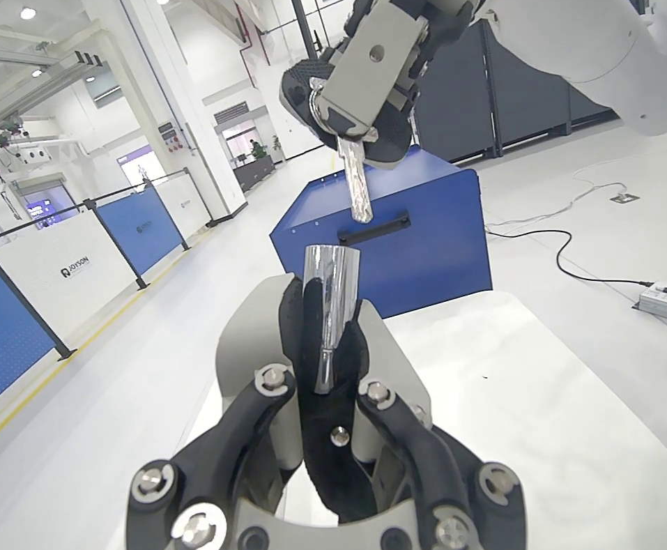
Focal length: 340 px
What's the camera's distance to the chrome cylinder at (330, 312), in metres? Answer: Depth: 0.114 m.
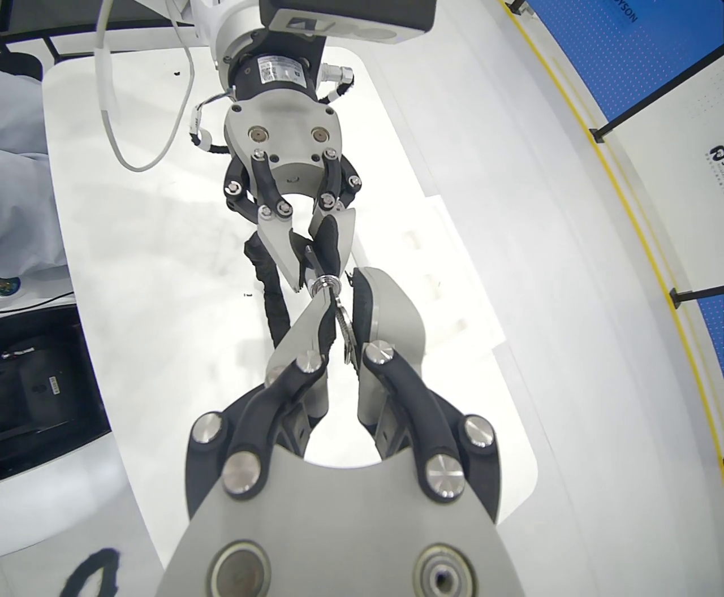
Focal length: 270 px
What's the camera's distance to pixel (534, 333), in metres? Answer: Depth: 1.375 m.
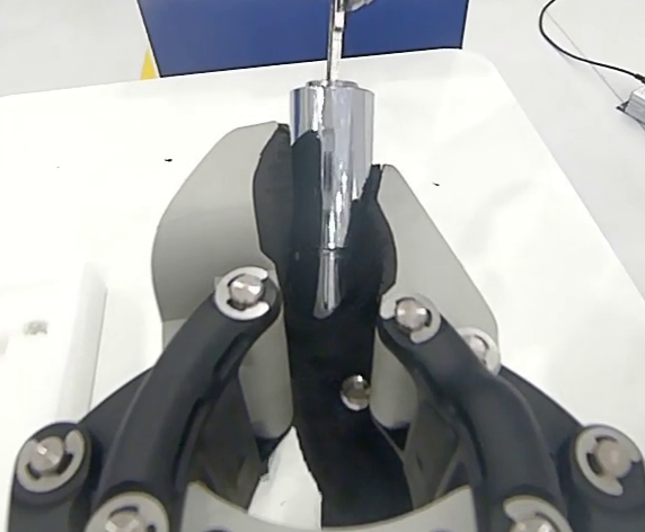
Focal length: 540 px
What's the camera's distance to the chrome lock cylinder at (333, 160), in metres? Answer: Depth: 0.118 m.
